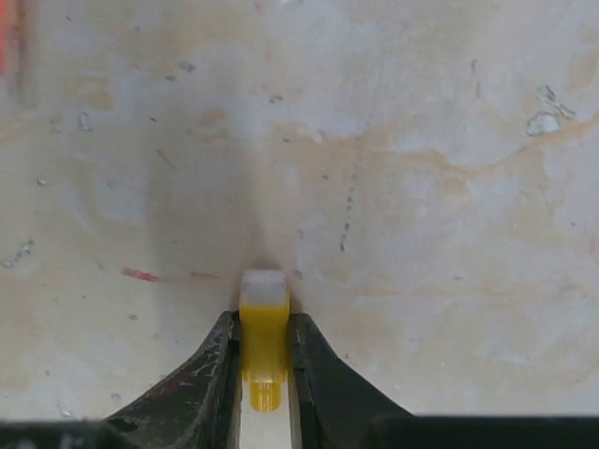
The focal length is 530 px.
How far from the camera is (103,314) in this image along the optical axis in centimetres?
14.5

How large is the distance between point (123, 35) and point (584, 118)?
0.115m

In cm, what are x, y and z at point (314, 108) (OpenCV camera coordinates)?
(0.4, -2.8, 13.1)

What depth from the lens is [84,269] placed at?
0.459 feet

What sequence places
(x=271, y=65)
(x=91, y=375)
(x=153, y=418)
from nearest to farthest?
(x=153, y=418)
(x=271, y=65)
(x=91, y=375)

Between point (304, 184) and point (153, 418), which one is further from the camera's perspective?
point (304, 184)

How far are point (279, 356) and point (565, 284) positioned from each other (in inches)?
3.36

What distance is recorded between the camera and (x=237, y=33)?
0.124 meters

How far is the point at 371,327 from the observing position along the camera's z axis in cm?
15.3

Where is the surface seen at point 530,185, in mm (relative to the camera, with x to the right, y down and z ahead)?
(61, -10, 143)

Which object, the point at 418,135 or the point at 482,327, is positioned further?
the point at 482,327

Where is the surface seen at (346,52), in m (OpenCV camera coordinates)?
(0.011, -0.040, 0.127)

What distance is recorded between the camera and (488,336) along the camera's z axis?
0.157 meters

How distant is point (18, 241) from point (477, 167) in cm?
12.1

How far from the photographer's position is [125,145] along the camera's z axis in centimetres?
13.0

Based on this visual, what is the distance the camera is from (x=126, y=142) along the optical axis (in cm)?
13.0

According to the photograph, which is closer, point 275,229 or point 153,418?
point 153,418

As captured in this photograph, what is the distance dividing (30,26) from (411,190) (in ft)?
0.325

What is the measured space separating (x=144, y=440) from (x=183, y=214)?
7.7cm

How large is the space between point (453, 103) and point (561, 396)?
0.102m

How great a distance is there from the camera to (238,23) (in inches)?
4.86

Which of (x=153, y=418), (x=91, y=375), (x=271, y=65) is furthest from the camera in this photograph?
(x=91, y=375)

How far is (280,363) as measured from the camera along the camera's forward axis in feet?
0.465
